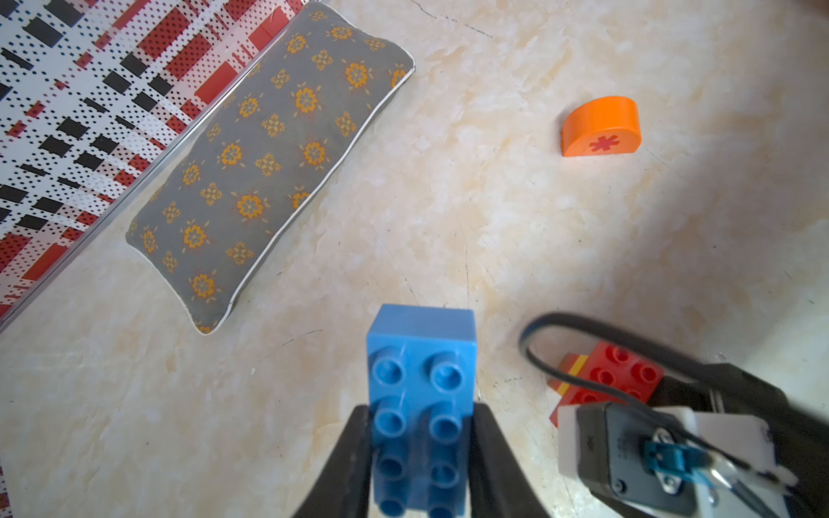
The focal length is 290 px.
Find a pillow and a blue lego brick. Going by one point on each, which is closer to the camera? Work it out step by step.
Pillow: at (280, 134), depth: about 31.1 cm
Blue lego brick: at (421, 342), depth: about 8.0 cm
Comparison: 8.0 < 31.1
Answer: blue lego brick
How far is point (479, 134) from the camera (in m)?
0.319
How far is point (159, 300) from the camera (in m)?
0.359
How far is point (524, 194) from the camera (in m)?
0.292
